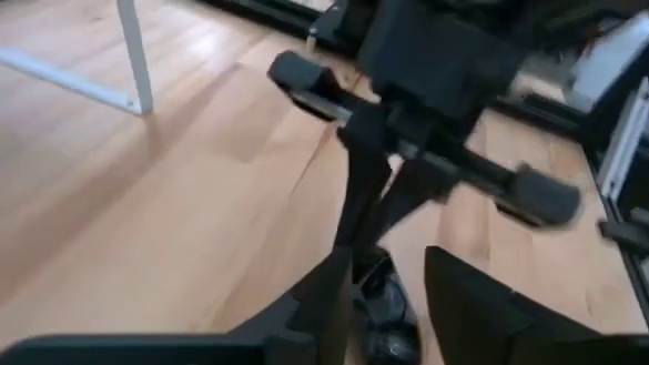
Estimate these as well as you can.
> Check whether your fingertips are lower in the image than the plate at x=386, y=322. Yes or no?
no
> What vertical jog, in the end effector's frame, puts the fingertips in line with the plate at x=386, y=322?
81 millimetres down
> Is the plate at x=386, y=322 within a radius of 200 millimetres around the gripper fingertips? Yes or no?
yes
